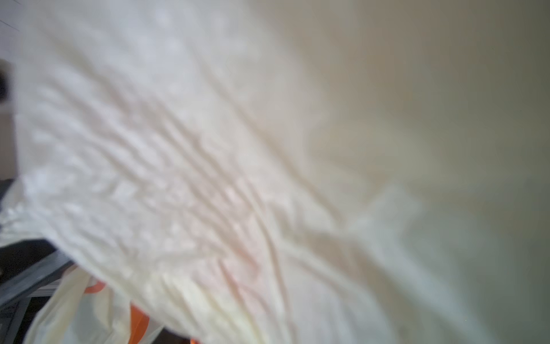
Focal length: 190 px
Input: Which is the more distant of pixel (159, 330) and pixel (359, 330)? Answer in JSON.
Output: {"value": "pixel (159, 330)"}
Input: What's the range from the camera to pixel (331, 333)? Measure in millimetres. Roughly is fine. Answer in JSON.
Output: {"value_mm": 98}
Input: Can you tell how far pixel (175, 315) is from the camera? Measure in millimetres. Roughly is fine. Answer in JSON.
Output: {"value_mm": 95}
Input: What's the camera depth reading for pixel (337, 295)? Measure in millimetres. Roughly is fine. Answer in JSON.
Output: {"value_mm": 92}
Input: Straight-line distance, pixel (331, 333) to pixel (175, 315)? Measure in millimetres. Roughly is fine. Answer in JSON.
Output: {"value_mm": 79}
